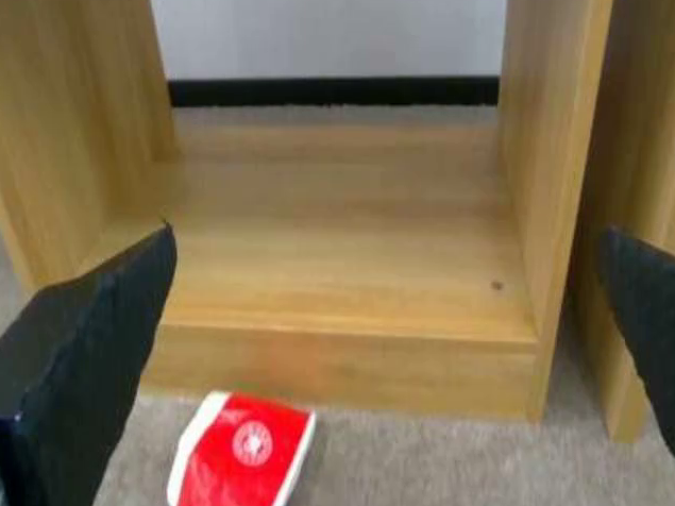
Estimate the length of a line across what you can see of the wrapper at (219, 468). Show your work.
True size ≈ 11.7 cm
Edges: (177, 451), (290, 498)
Size in the image = sqrt((290 - 177)^2 + (498 - 451)^2) = 122 px
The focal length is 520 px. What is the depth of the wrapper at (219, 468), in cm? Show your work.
Distance from the camera = focal length * true size / size in the image = 520 * 11.7 / 122 = 49.9 cm
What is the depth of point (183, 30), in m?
1.138
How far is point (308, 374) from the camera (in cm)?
60.4
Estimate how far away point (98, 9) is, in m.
0.674
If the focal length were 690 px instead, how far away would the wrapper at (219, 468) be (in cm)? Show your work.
Distance from the camera = focal length * true size / size in the image = 690 * 11.7 / 122 = 66.2 cm
